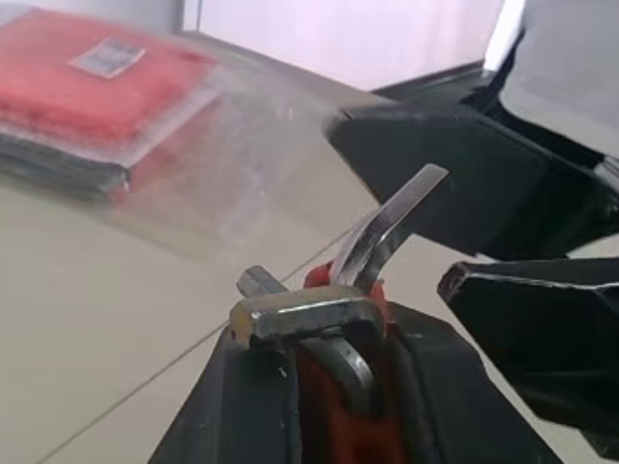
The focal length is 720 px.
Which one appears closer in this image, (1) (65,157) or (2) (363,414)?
(2) (363,414)

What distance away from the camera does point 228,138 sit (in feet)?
1.976

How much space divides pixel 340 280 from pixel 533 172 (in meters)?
0.078

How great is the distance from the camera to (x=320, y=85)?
2.714 feet

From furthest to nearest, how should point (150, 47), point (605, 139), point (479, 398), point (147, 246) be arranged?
point (605, 139), point (150, 47), point (147, 246), point (479, 398)

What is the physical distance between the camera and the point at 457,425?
0.229 ft

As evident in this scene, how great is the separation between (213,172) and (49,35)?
0.181 m

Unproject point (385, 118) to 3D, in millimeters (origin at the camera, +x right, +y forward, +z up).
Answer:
(15, 144, 22)

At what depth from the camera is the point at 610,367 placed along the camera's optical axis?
105 millimetres

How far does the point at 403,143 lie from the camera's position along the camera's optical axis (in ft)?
0.479

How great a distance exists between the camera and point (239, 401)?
0.070 metres

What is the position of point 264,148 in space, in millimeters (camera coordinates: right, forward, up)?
(-39, 612, 69)

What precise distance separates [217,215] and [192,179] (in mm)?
47

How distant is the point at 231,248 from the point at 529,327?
0.381m

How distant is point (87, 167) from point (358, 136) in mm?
375

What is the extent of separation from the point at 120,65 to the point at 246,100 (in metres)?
0.109

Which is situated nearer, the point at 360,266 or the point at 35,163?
the point at 360,266

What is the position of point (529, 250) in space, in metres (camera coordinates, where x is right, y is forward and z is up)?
(0.047, 0.159, -0.004)

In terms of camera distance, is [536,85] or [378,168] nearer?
[378,168]

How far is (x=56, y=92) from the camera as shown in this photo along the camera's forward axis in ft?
1.646

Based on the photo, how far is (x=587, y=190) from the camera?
0.153 metres

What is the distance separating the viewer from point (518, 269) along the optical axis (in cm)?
10.2

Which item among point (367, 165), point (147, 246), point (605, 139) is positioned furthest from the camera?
point (605, 139)
